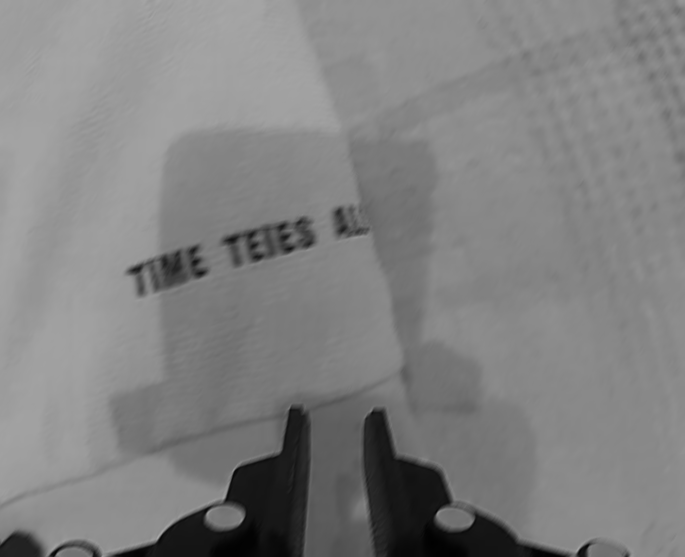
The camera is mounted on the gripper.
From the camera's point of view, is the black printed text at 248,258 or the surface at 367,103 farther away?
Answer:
the surface at 367,103
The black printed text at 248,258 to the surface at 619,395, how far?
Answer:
roughly 0.139 m
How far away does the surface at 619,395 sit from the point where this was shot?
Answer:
roughly 0.157 m
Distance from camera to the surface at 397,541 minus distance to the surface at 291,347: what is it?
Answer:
roughly -0.068 m
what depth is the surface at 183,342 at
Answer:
roughly 0.140 m
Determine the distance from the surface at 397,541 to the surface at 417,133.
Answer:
roughly 0.133 m
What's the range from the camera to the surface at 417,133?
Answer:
roughly 0.166 m
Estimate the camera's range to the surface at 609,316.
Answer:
roughly 0.155 m
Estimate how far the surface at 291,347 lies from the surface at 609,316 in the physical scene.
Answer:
roughly 0.111 m
